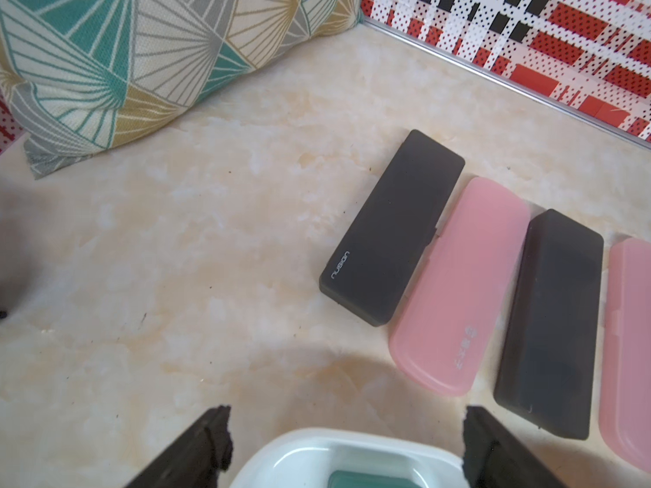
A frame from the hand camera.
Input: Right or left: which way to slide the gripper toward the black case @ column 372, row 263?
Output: Right.
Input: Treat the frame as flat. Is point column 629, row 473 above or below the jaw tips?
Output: Below.
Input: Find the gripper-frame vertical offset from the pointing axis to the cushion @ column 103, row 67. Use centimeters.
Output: Up: 10.7 cm.
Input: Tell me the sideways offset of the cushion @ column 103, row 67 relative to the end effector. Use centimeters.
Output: Left: 17.2 cm.
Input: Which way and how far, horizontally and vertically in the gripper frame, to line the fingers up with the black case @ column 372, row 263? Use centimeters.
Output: Right: 2.5 cm and down: 3.1 cm.
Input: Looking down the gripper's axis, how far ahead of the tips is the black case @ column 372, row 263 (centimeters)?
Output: 16.3 cm.
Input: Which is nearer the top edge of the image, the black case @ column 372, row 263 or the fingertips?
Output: The black case @ column 372, row 263.
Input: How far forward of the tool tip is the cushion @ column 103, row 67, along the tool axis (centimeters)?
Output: 18.2 cm.
